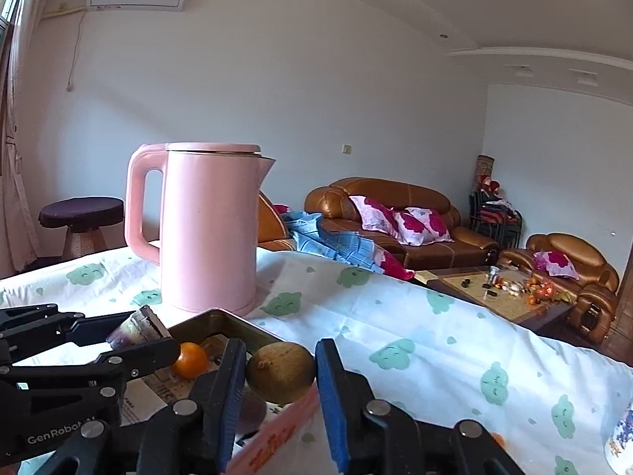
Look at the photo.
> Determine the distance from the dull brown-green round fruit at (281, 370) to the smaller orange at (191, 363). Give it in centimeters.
19.8 centimeters.
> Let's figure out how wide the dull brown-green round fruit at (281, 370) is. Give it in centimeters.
2.4 centimeters.
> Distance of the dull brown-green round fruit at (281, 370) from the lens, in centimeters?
10.9 centimeters.
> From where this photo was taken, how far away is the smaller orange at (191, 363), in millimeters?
280 millimeters.
